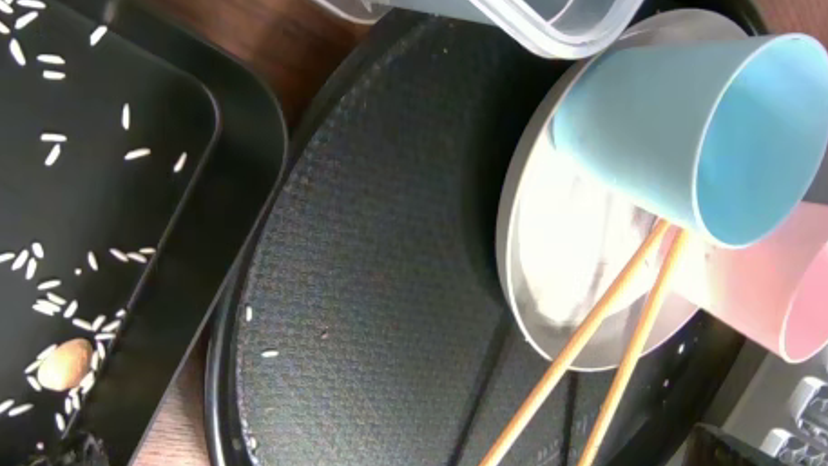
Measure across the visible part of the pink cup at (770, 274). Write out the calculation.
Actual size ≈ 6.8 cm
Edges: (737, 330), (814, 203)
Size in pixels = √((814 - 737)² + (330 - 203)²) = 149 px
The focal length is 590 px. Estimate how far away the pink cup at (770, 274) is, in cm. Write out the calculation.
Depth = focal length · actual size / size in pixels = 590 · 6.8 / 149 = 26.9 cm
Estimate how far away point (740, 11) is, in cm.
28.0
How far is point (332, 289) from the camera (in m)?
0.244
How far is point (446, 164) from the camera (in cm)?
25.1
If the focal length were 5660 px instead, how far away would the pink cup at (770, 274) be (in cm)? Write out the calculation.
Depth = focal length · actual size / size in pixels = 5660 · 6.8 / 149 = 258.3 cm
